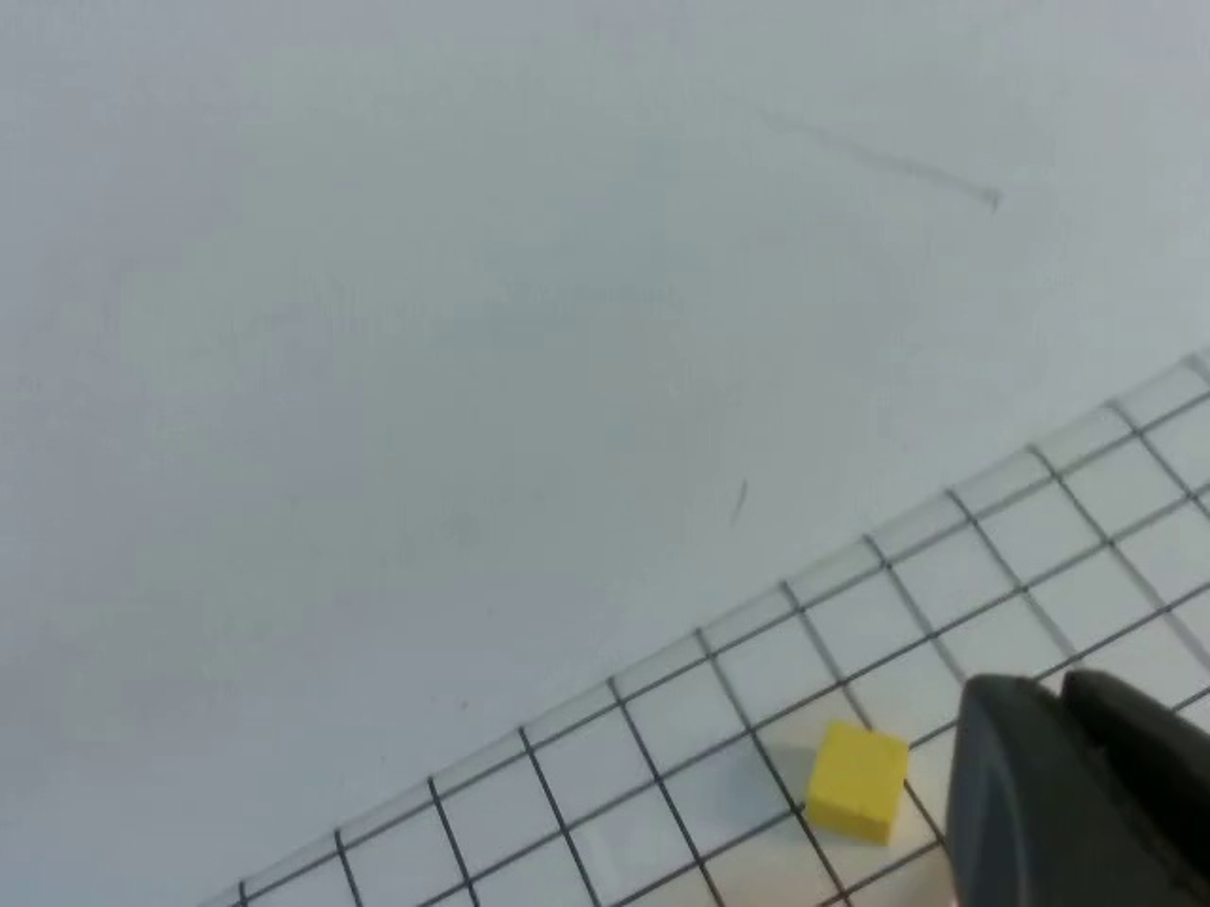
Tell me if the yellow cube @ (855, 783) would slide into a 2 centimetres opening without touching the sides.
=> No.
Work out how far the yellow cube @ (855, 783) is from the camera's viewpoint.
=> 50 centimetres.
